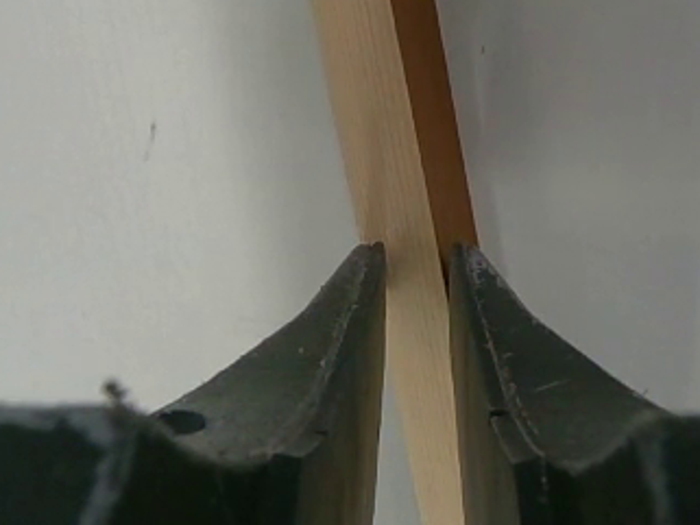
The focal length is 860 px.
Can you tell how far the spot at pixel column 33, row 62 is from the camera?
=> 8 in
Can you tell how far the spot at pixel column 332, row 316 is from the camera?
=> 4 in
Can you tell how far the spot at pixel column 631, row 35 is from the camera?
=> 5 in
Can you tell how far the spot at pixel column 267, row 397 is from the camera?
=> 3 in
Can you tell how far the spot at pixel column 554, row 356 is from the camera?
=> 4 in
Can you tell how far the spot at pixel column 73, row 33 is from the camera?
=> 8 in
